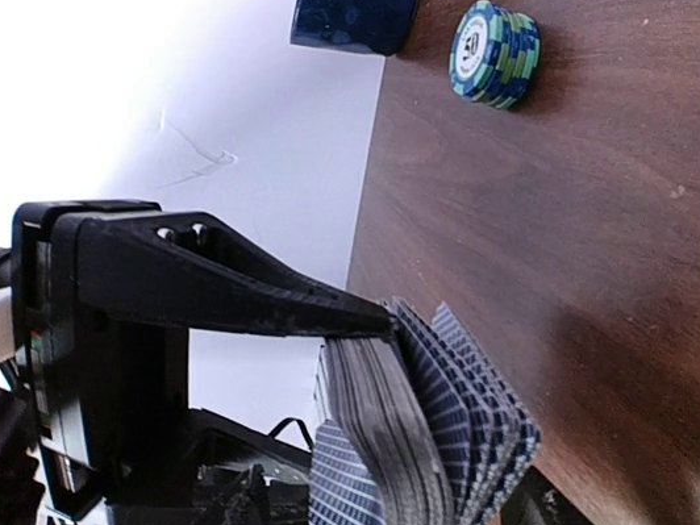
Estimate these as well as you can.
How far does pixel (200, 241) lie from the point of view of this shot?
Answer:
0.135 meters
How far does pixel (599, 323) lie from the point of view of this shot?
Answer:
0.109 meters
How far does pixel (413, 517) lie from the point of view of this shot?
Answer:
0.071 meters
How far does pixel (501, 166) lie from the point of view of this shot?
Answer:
0.168 meters
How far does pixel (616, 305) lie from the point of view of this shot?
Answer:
0.102 meters
